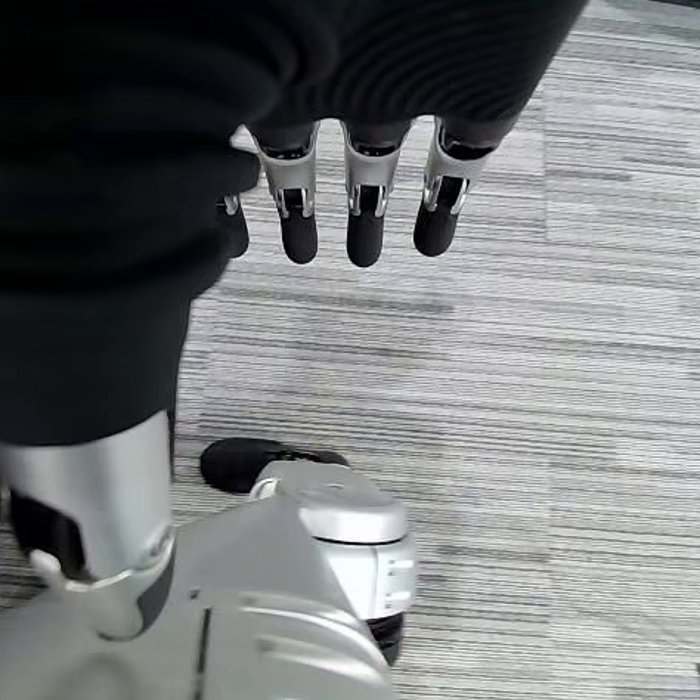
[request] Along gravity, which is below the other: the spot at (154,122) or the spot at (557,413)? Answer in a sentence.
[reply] It's the spot at (557,413).
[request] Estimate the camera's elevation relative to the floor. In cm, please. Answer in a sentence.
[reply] It's 59.9 centimeters up.
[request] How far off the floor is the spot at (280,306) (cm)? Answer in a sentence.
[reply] Its height is 0.0 centimeters.
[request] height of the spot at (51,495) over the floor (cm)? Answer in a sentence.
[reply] It's 53.1 centimeters up.
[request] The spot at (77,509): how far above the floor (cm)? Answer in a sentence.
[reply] It's 52.8 centimeters up.
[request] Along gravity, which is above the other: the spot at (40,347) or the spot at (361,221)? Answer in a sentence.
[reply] The spot at (40,347) is higher.
